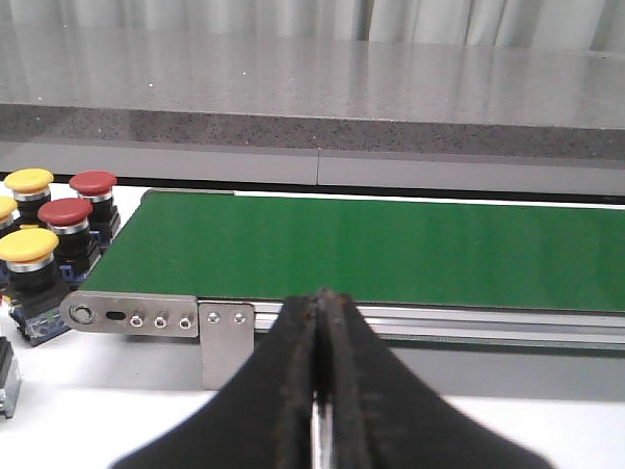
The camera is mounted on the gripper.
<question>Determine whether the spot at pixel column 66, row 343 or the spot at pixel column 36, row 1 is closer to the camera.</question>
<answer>spot at pixel column 66, row 343</answer>
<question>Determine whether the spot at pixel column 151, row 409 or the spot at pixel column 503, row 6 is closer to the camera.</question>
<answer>spot at pixel column 151, row 409</answer>
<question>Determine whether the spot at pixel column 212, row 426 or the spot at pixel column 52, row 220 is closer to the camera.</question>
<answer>spot at pixel column 212, row 426</answer>
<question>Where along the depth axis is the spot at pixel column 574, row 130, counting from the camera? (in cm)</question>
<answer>57.6</answer>
